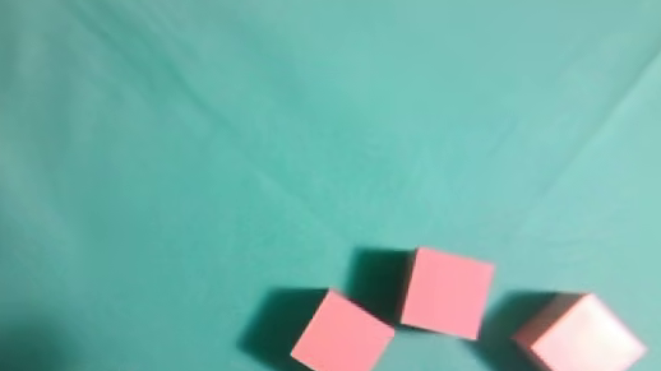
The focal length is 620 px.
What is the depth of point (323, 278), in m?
0.271
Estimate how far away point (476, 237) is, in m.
0.269
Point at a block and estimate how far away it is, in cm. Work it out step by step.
Pixel: (342, 343)
Endpoints: (310, 322), (375, 362)
Size in the image = sqrt((375 - 310)^2 + (362 - 322)^2) = 76 px
True size: about 2.9 cm
Depth = focal length * true size / size in the image = 620 * 2.9 / 76 = 23.7 cm
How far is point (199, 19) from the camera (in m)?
0.275
